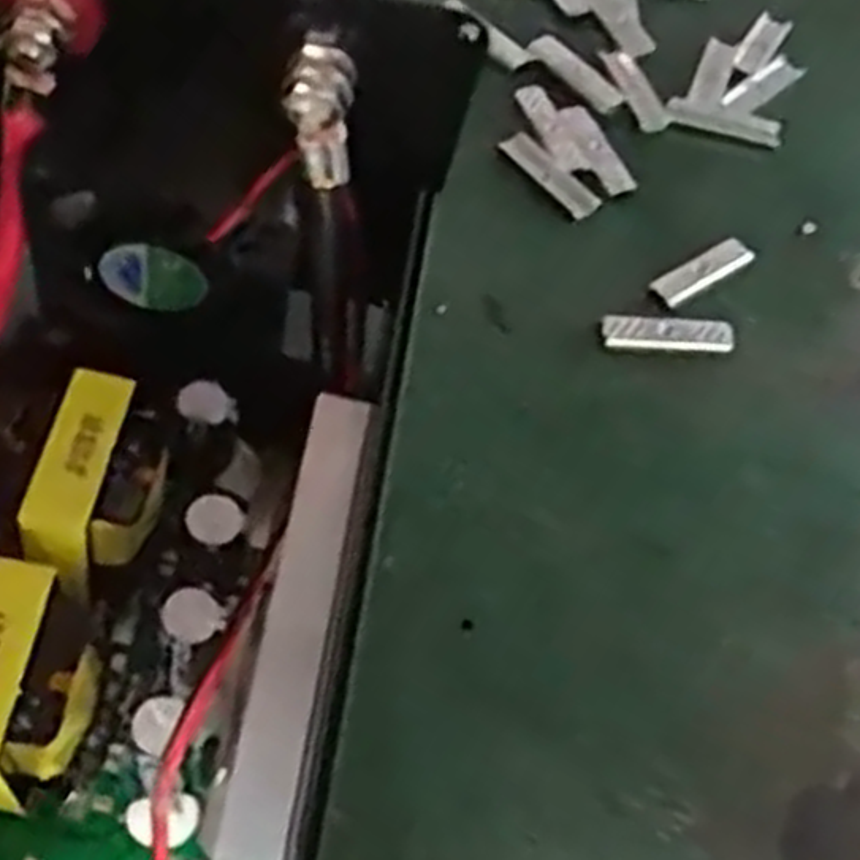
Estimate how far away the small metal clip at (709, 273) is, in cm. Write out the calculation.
Endpoints: (658, 298), (746, 246)
Actual size: about 2.5 cm
Apparent size = sqrt((746 - 658)^2 + (298 - 246)^2) = 102 px
Focal length: about 1210 px
Distance from the camera = focal length * actual size / apparent size = 1210 * 2.5 / 102 = 29.7 cm
